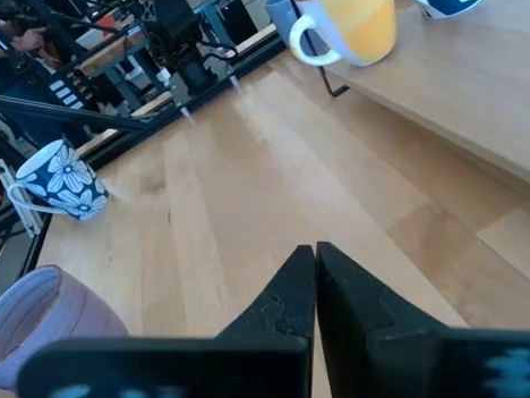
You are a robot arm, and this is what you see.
- Seen from the reverse side of a transparent slide of this photo, which side of the white flowered mug is the handle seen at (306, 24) on: left or right?
- left
- The gripper is over the white flowered mug and must go to the handle. Which way across the image should it move, left or right?
- right
